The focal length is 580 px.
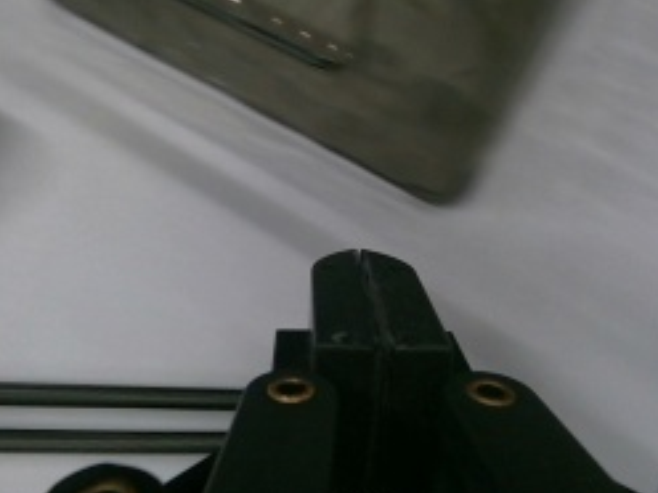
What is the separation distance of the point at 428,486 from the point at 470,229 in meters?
0.085

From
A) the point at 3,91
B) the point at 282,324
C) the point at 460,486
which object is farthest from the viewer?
the point at 3,91

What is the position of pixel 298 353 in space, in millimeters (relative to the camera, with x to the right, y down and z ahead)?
(-4, 15, 81)

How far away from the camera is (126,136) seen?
0.159 metres

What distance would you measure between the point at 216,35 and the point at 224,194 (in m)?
0.040

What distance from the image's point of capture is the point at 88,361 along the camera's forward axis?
0.424ft

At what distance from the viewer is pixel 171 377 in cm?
12.8

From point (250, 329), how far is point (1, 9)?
0.137m

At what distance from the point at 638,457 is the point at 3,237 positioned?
0.157 meters

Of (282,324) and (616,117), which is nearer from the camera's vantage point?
(282,324)

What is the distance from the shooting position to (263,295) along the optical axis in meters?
0.137

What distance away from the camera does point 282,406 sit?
6.6 centimetres

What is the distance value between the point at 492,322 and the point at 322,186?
54 millimetres

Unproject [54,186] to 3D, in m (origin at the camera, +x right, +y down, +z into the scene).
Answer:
(-0.074, -0.016, 0.151)

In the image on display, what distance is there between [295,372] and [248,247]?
0.244 ft

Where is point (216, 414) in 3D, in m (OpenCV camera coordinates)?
(-0.025, 0.037, 0.125)

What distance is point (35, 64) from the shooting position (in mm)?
169

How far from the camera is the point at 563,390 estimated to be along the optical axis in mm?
129

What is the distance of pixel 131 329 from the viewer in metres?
0.133

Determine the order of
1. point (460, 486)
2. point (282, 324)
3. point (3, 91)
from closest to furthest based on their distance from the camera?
1. point (460, 486)
2. point (282, 324)
3. point (3, 91)

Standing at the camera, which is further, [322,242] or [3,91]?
[3,91]

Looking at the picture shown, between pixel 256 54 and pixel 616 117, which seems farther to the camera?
pixel 616 117

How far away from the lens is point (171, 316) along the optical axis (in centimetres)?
13.5
